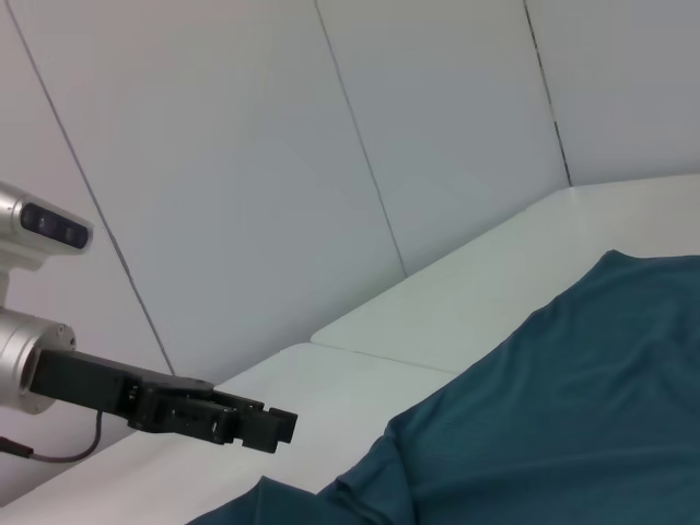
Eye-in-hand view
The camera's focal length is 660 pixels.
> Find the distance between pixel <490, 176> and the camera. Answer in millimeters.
1121 mm
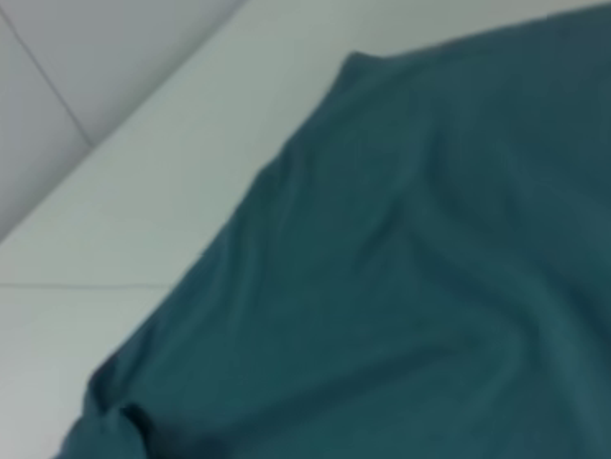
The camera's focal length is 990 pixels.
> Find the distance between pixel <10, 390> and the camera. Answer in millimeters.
686 mm
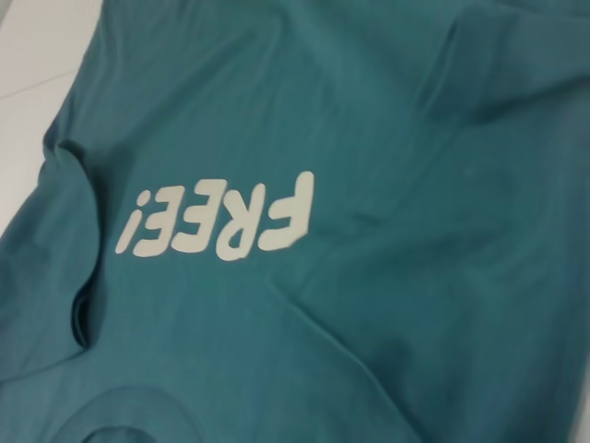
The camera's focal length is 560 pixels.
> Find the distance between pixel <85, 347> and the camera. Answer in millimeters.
392 mm
